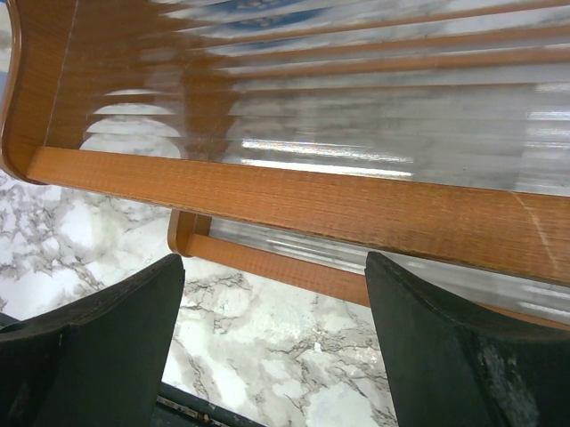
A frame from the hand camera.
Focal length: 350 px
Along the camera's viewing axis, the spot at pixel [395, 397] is 0.110 meters out.
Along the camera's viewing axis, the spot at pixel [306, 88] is 0.302 meters out.
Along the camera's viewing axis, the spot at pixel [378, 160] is 0.263 meters out.
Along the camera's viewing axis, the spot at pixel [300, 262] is 0.257 meters out.
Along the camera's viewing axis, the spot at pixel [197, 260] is 0.339 meters out.
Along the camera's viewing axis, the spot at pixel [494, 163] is 0.225 meters out.
